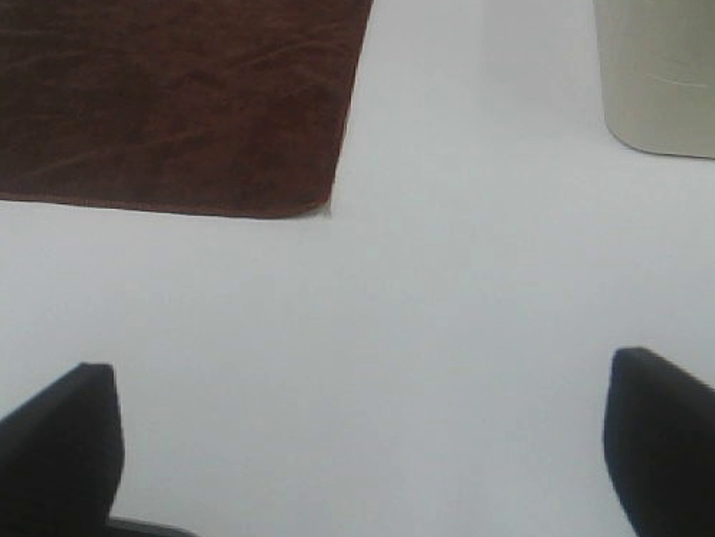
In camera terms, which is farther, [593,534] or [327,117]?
[327,117]

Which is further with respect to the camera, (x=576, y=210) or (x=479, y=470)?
(x=576, y=210)

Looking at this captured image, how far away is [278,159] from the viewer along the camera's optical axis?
1.574ft

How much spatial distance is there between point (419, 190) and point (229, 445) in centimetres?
19.7

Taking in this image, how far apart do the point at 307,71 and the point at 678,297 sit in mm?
298

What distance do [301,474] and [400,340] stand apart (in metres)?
0.089

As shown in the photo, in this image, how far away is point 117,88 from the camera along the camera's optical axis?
1.709ft

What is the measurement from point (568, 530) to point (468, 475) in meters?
0.050

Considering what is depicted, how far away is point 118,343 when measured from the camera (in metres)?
0.404

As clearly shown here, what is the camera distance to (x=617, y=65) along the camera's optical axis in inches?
18.02

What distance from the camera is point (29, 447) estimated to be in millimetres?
92

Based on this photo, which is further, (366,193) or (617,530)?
(366,193)

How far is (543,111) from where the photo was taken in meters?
0.501

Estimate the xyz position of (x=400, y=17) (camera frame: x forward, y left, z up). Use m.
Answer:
(0.567, -0.035, 0.201)

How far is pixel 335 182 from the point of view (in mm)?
469

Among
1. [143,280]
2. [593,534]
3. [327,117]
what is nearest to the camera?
[593,534]

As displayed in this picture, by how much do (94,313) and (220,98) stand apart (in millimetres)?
186

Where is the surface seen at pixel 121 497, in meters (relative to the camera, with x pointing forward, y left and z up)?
(0.356, 0.113, -0.109)

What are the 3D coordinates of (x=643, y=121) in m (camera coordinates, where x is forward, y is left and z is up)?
(0.458, -0.183, 0.094)

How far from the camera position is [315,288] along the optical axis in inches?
16.59

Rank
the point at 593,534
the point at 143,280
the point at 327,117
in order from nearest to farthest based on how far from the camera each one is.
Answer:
the point at 593,534, the point at 143,280, the point at 327,117

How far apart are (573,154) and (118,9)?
378mm

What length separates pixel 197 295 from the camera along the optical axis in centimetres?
42.1
